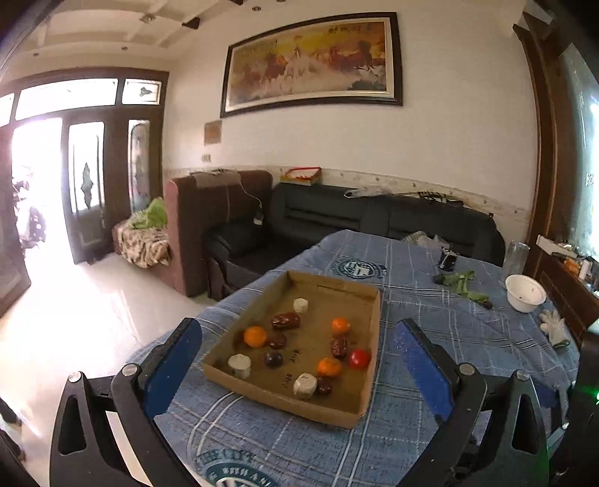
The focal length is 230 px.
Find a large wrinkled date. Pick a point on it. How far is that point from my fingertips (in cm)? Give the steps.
Where the fingertips would meet: pixel (297, 312), depth ≈ 13.1 cm
Large wrinkled date: pixel (290, 320), depth ≈ 36.1 cm
Ahead = object depth − fingertip depth = 36.1 − 13.1 = 23.0 cm
Right of the fingertips ≈ -1.3 cm
Down from the fingertips ≈ 7.5 cm
Total distance = √(ahead² + right² + down²) = √(23.0² + (-1.3)² + 7.5²) = 24.2 cm
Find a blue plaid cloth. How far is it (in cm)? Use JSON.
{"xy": [236, 440], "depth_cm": 17.0}
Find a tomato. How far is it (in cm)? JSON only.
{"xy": [358, 357], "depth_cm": 28.8}
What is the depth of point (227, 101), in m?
2.065
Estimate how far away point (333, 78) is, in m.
1.501
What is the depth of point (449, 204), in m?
1.335
